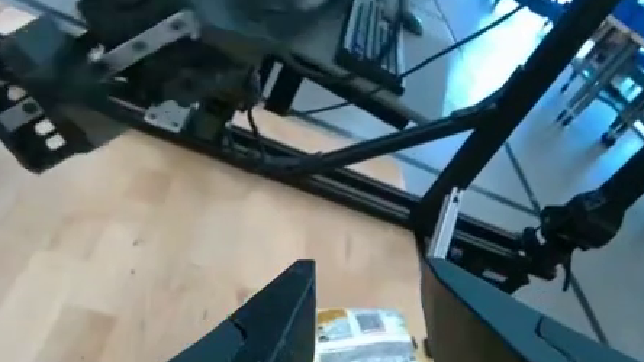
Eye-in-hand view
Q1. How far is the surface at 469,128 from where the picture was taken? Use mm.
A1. 634 millimeters

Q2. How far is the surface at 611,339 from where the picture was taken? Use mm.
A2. 2267 millimeters

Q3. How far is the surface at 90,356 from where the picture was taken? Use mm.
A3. 401 millimeters

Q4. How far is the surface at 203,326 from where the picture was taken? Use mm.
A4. 470 millimeters

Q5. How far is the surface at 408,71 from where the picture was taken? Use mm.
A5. 1010 millimeters

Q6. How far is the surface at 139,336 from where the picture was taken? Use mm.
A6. 433 millimeters

